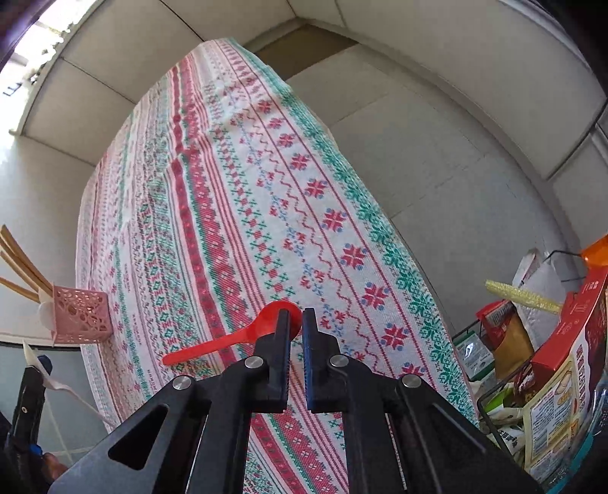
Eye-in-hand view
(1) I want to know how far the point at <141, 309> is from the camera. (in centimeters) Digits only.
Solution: 23.1
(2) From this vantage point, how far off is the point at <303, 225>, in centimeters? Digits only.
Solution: 16.7
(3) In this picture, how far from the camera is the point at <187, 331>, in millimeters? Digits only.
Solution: 194
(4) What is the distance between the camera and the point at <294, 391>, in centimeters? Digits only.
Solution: 14.9
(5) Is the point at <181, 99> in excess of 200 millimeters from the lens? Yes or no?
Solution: Yes
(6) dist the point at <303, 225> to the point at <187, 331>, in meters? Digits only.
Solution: 0.144
